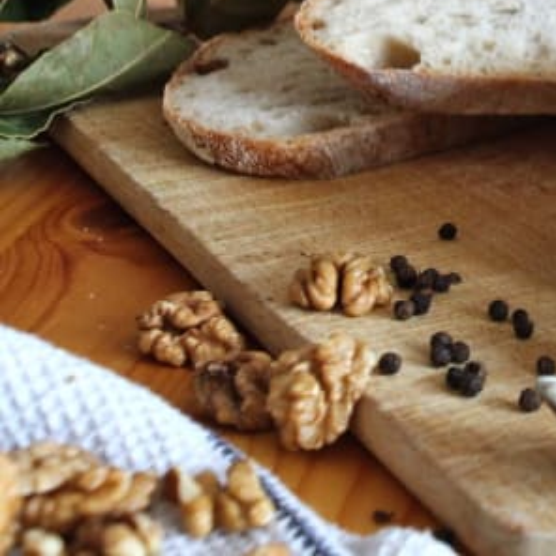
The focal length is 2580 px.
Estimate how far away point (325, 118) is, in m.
0.750
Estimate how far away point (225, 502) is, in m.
0.551
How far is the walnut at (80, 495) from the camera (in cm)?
54.6
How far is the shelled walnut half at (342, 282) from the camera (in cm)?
64.6
